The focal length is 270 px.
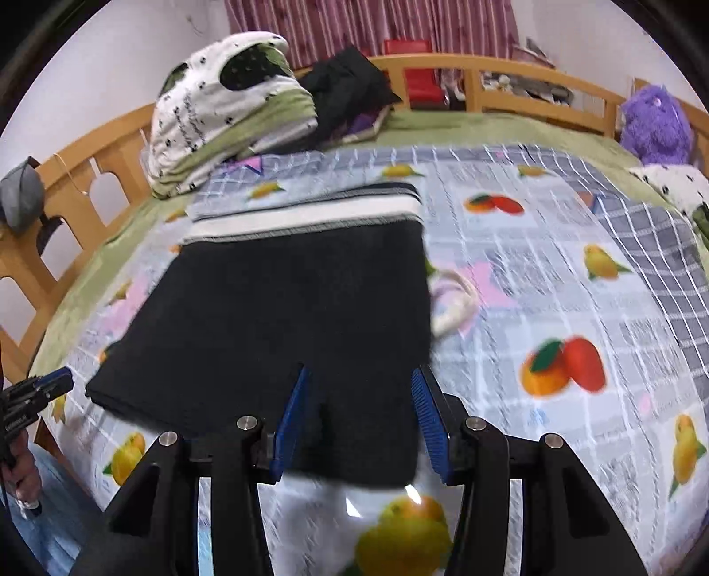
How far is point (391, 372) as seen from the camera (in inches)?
6.06

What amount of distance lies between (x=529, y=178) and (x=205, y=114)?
2.566ft

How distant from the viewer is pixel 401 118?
745mm

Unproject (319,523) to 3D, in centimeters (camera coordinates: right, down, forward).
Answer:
(-2.4, 13.4, 12.4)

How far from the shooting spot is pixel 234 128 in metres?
0.550

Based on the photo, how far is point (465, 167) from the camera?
41.4 centimetres

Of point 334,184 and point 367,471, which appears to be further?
point 334,184

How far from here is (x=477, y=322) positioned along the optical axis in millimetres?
210

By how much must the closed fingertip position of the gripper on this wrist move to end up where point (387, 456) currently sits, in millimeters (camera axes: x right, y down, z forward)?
(14, 48, 3)

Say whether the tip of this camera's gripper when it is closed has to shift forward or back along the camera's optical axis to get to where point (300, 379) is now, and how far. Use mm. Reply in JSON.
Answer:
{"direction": "back", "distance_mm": 26}

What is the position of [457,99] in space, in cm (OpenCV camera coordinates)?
(63.2, -130.2, 131.6)

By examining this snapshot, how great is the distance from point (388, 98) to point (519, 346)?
2.659 ft

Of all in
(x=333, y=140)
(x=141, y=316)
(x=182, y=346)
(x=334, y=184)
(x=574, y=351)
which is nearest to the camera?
(x=574, y=351)

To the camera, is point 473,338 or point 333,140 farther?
point 333,140

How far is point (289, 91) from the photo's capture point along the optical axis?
1.717 ft

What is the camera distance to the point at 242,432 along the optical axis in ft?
0.232

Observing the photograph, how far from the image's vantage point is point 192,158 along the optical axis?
602 mm

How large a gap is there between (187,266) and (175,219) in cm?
32.6

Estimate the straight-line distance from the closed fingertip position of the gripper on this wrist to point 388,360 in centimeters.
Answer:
3.3

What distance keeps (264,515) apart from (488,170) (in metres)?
0.530

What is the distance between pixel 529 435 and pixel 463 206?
28.7 cm

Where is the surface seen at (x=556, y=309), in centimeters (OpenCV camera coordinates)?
(17.7, 0.7, 19.9)

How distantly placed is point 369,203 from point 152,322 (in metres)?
0.255

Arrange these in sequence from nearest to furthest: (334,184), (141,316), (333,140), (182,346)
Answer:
(182,346) < (141,316) < (334,184) < (333,140)

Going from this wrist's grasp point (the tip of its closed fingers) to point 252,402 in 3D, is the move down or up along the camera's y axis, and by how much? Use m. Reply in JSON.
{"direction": "down", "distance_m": 0.028}

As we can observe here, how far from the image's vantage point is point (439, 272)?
248 millimetres

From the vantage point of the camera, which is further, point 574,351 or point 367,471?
point 574,351
